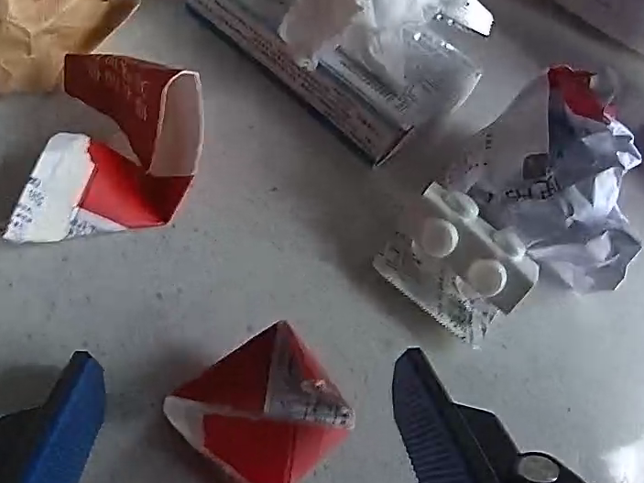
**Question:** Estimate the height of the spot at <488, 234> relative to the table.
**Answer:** It's 2.4 cm up.

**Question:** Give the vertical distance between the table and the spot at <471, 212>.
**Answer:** Its height is 2.5 cm.

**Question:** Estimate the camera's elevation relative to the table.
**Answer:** The camera is at 12.9 cm.

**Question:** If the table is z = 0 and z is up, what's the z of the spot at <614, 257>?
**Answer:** It's 3.1 cm up.

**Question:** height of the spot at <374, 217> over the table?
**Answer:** Its height is 0.0 cm.

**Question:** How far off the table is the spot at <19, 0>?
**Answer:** It's 3.2 cm up.

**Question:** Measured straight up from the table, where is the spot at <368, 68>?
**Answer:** Its height is 2.3 cm.

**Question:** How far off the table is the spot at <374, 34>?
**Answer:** It's 3.4 cm up.

